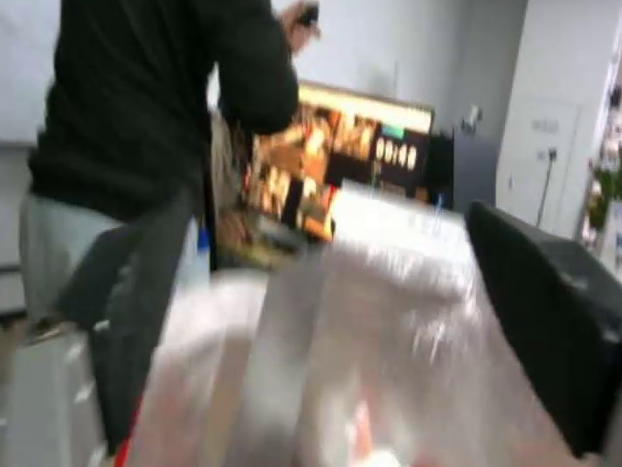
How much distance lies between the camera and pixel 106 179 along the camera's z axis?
0.688 meters

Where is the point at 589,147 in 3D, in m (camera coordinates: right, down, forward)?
(2.827, -0.658, 4.368)

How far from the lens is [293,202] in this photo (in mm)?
1493

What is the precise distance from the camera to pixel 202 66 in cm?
73.2

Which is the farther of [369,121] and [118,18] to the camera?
[369,121]

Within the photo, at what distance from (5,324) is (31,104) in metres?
0.921

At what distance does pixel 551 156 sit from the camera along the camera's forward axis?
4550 millimetres

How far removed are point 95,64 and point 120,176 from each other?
140mm

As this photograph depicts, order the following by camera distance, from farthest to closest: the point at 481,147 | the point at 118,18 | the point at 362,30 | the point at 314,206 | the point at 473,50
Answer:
1. the point at 473,50
2. the point at 362,30
3. the point at 481,147
4. the point at 314,206
5. the point at 118,18

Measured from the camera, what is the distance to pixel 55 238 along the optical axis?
27.28 inches

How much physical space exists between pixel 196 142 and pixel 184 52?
12.7 cm

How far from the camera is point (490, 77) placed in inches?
197.67

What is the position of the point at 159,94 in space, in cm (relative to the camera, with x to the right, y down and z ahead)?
(-25.4, -17.5, 69.0)

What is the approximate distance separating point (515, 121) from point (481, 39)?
2.969 feet

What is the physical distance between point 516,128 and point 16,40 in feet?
15.139

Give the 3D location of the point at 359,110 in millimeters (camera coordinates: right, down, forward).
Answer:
(144, -278, 1275)

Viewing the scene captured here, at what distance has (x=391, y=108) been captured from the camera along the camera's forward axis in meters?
1.217

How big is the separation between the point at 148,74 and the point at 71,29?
0.143 m

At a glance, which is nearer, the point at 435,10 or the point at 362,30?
the point at 362,30

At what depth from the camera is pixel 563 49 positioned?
4.454m

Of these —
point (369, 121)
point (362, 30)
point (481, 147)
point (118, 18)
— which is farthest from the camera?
point (362, 30)

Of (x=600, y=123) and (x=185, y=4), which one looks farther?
(x=600, y=123)

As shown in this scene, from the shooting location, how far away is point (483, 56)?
5.053 m
